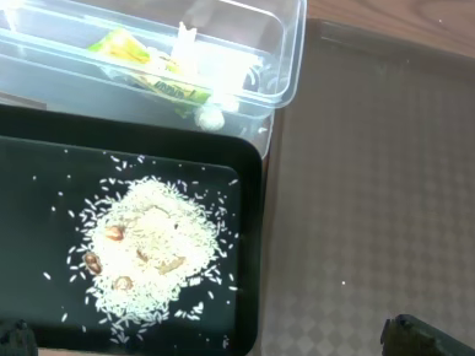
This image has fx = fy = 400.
Query: In the direction the gripper is pointing, how far off is the black tray at x=16, y=161? No need to be exact. Reply in plain English.
Result: 263 mm along the approach axis.
Query: The black tray at x=16, y=161 on the left side of the tool?
Result: Yes.
